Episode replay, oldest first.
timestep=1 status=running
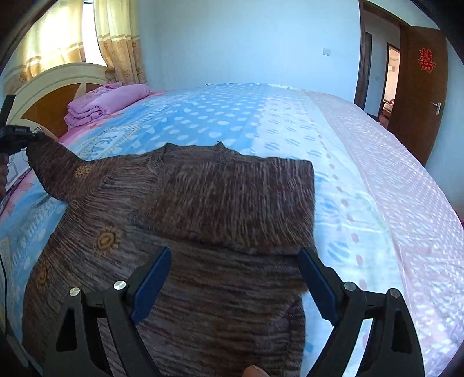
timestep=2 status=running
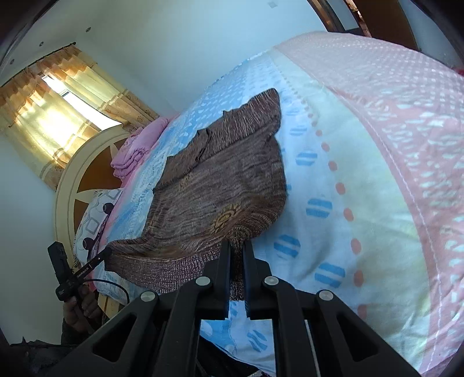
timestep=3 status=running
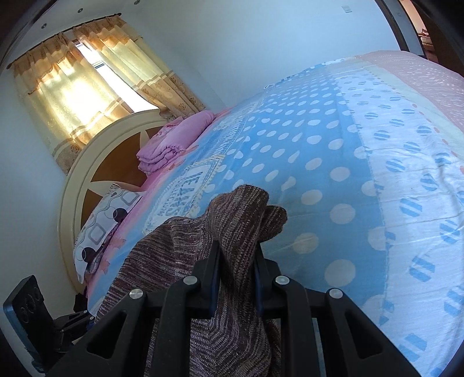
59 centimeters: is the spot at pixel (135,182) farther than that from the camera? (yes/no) Yes.
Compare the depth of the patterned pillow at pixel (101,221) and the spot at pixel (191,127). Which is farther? The spot at pixel (191,127).
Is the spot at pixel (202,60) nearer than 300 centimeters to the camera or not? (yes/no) Yes.
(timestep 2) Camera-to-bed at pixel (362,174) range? 15.9 centimeters.
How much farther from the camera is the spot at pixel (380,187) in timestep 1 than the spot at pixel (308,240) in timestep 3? 6.3 centimeters.
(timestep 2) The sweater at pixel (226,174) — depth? 31.6 centimeters.
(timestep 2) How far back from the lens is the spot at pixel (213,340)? 18.3 centimeters.
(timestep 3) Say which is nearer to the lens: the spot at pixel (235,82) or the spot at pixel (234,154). The spot at pixel (234,154).
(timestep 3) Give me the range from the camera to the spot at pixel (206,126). 120.8 centimeters.
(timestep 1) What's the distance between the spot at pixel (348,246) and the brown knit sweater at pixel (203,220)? 17.8 centimeters.
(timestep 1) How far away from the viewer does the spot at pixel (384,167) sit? 29.5 centimeters.
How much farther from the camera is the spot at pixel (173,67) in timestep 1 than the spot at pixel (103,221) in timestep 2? 88.2 centimeters.
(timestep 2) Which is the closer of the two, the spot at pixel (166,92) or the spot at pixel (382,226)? The spot at pixel (382,226).
